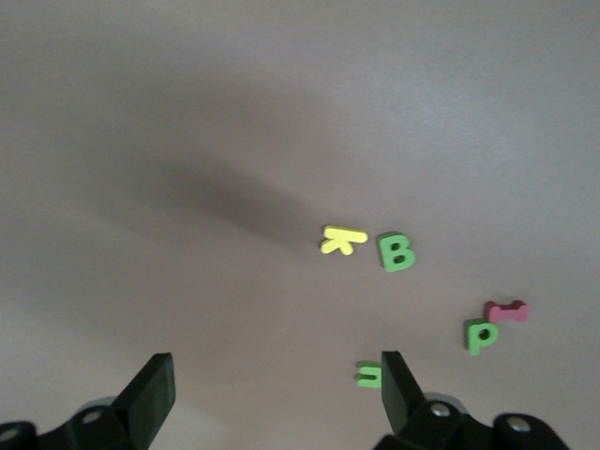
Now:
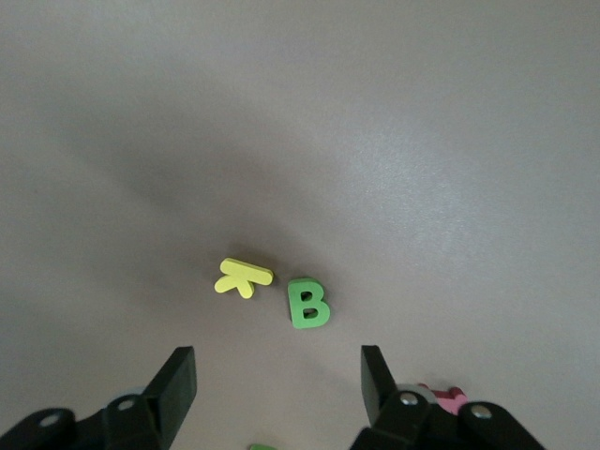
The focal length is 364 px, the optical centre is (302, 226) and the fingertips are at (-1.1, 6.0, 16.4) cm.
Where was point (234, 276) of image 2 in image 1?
[336, 239]
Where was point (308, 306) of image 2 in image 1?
[397, 253]
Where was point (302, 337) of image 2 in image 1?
[393, 278]
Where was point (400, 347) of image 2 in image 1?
[471, 275]
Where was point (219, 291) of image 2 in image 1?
[325, 252]
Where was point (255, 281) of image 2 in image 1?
[353, 241]
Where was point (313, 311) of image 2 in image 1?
[401, 257]
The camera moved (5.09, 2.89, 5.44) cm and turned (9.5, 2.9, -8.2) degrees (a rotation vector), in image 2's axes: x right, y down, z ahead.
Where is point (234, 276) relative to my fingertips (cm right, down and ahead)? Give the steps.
In image 1: (336, 239)
Lens distortion: small
Corrected for the turn = (336, 239) rotated by (-9.5, -2.9, 8.2) degrees = (311, 304)
Shift in x = 311 − 234 = 77 px
Pixels from centre = 311 − 302 = 9 px
Depth = (focal length × move right − pixels from centre × move ahead) / shift = (364 × 5.09 − 9 × 5.44) / 77 = (1852.76 − 48.96) / 77 = 1803.8 / 77 = 23.4 cm
Right of the camera = (x − centre x) × depth / focal length = (234 − 302) × 23.4 / 364 = -4.4 cm
Down from the camera = (y − centre y) × depth / focal length = (276 − 226) × 23.4 / 364 = 3.2 cm
From the fingertips = (right, down, depth) − fingertips = (-4.4, 3.2, 23.4) − (-1.1, 6.0, 16.4) = (-3.3, -2.8, 7.0) cm
Between the fingers? no
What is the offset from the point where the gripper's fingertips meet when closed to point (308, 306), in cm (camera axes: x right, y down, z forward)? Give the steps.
In image 1: (397, 253)
Lens distortion: small
Corrected for the turn = (397, 253) rotated by (-9.5, -2.9, 8.2) degrees = (371, 327)
Shift in x = 371 − 308 = 63 px
Pixels from centre = 371 − 302 = 69 px
Depth = (focal length × move right − pixels from centre × move ahead) / shift = (364 × 5.09 − 69 × 5.44) / 63 = (1852.76 − 375.36) / 63 = 1477.4 / 63 = 23.5 cm
Right of the camera = (x − centre x) × depth / focal length = (308 − 302) × 23.5 / 364 = 0.4 cm
Down from the camera = (y − centre y) × depth / focal length = (306 − 226) × 23.5 / 364 = 5.2 cm
From the fingertips = (right, down, depth) − fingertips = (0.4, 5.2, 23.5) − (-1.1, 6.0, 16.4) = (1.5, -0.8, 7.1) cm
Between the fingers? no
